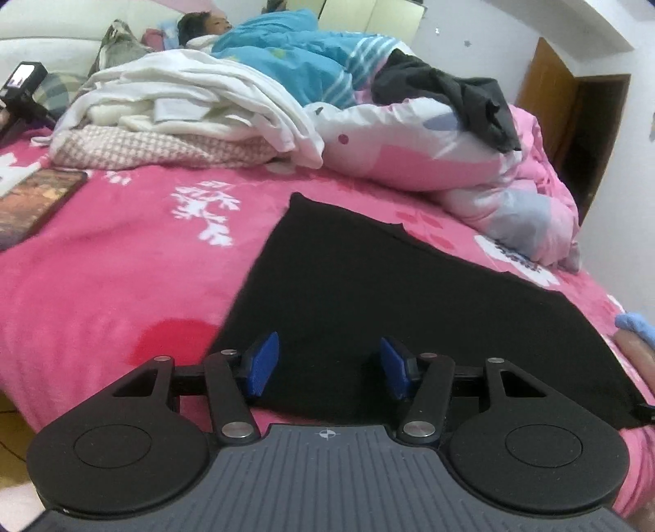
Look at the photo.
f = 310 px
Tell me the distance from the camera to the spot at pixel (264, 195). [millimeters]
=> 357
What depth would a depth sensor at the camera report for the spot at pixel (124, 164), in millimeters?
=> 289
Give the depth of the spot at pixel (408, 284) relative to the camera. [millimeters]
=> 246
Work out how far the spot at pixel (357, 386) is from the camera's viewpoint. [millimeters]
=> 141
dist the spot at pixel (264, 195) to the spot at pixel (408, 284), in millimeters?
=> 208
